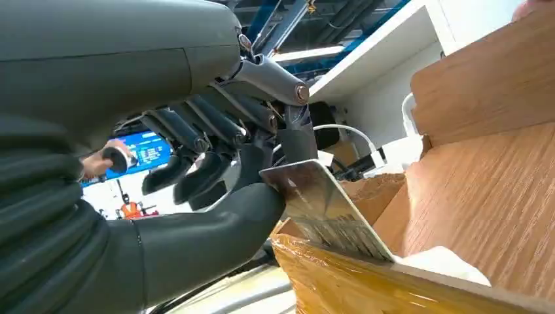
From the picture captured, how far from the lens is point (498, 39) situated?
0.580 ft

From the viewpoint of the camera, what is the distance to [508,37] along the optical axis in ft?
0.56

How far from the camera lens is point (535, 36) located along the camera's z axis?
16.1 centimetres

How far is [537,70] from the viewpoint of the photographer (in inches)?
6.52

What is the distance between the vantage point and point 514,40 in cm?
17.0

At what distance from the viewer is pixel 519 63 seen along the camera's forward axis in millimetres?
172

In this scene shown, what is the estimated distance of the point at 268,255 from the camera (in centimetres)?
34.1
